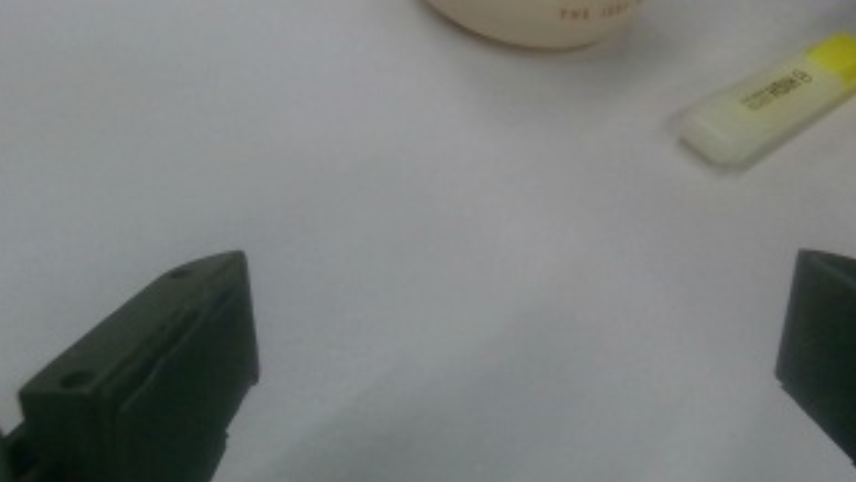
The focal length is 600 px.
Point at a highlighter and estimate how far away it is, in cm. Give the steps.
Pixel: (780, 100)
Endpoints: (766, 69), (798, 127)
Apparent size = √((798 − 766)² + (127 − 69)²) = 66 px
Physical size ≈ 2.6 cm
Distance = focal length × physical size ÷ apparent size = 600 × 2.6 ÷ 66 = 23.6 cm
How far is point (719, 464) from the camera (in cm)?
14.0
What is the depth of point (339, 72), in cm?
20.9
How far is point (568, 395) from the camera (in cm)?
14.5
